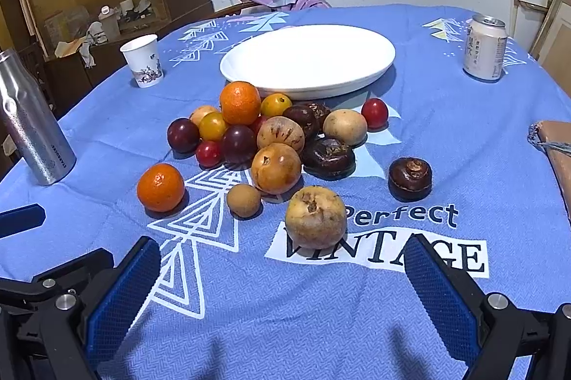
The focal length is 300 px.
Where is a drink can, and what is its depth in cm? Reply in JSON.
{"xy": [487, 38], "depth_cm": 33.1}
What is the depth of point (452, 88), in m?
0.365
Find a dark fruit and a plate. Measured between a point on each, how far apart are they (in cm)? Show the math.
Dark fruit: pixel (181, 134), depth ≈ 31.7 cm
Plate: pixel (315, 61), depth ≈ 46.2 cm
Offset across the image ≈ 20.4 cm
Depth offset = 46.2 - 31.7 = 14.5 cm
Distance = √(offset across the image² + depth offset²) = √(20.4² + 14.5²) = 25.0 cm
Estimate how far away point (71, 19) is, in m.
1.494
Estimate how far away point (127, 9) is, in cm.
154.4
